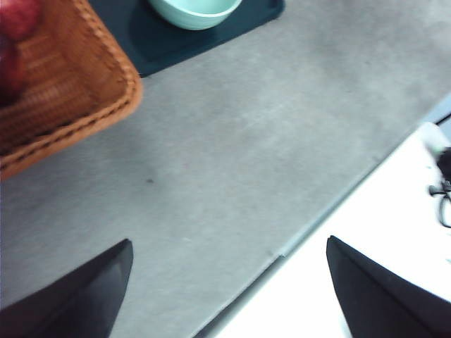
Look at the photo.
Question: In terms of the image's left and right, which way does the red apple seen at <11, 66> go to reach the dark tray seen at <153, 44>?
Answer: right

Question: Judging by the photo, is the wicker basket seen at <83, 82> left of the gripper fingertips or right of them?
Answer: left

